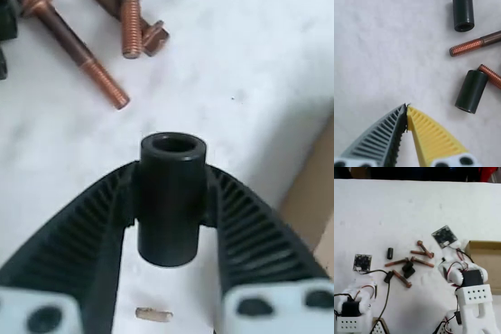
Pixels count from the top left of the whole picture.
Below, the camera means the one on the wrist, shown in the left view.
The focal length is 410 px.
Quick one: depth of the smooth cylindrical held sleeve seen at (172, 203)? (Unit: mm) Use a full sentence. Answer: The depth of the smooth cylindrical held sleeve seen at (172, 203) is 117mm.
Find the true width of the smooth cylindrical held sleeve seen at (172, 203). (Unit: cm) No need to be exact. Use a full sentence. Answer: The width of the smooth cylindrical held sleeve seen at (172, 203) is 2cm.
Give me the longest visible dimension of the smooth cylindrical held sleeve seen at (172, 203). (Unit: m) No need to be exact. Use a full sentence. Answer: The longest side of the smooth cylindrical held sleeve seen at (172, 203) is approximately 0.04m.
